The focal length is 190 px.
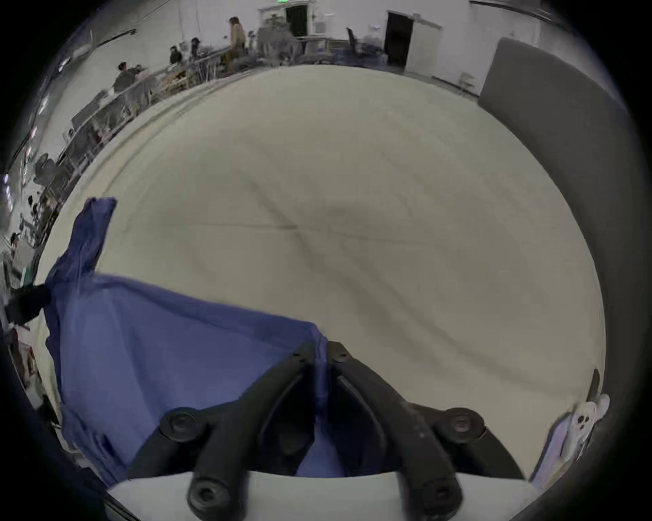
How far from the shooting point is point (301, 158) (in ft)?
0.878

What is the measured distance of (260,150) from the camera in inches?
10.68

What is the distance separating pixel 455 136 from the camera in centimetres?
26.8

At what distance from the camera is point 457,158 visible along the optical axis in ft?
0.817

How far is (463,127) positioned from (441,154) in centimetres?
19.0

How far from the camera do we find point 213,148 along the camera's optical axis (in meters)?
0.283

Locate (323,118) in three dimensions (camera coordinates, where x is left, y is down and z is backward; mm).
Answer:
(5, -248, -275)

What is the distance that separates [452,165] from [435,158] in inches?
1.30

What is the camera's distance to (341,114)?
276 mm

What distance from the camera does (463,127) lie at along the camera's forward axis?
29.6 centimetres

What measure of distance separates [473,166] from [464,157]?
23mm

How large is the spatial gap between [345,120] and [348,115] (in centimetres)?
1.7

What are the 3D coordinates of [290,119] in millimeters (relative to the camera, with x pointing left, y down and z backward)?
(63, -249, -277)

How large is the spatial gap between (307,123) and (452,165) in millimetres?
251

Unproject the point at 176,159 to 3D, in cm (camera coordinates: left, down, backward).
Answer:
(31.6, -21.4, -28.7)

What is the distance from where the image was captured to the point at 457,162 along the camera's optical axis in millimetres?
247

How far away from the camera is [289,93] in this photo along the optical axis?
11.99 inches
